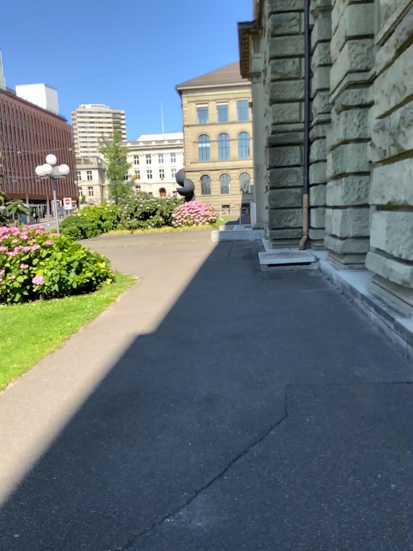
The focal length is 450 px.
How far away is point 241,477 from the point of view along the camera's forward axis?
2471mm

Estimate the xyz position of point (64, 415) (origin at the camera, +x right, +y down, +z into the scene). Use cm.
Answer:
(-103, 106, 331)

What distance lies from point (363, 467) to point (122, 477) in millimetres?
1332

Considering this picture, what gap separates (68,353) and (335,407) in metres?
2.82

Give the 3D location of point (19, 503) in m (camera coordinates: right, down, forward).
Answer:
(-0.96, 1.21, 2.35)

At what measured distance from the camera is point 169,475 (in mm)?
2523

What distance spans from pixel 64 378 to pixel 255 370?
169 cm

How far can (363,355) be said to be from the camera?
4.15m

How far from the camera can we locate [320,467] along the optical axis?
8.27 ft

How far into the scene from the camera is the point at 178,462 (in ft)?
8.66

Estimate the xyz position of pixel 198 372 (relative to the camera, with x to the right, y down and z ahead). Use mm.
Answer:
(-67, 898, 3963)

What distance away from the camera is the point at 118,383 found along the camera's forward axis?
3.83 meters

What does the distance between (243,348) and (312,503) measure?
2.30 meters

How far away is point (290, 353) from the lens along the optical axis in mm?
4312

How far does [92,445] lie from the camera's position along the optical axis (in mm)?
2873

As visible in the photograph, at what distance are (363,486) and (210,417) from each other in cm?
113

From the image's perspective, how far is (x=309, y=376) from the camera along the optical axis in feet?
12.3
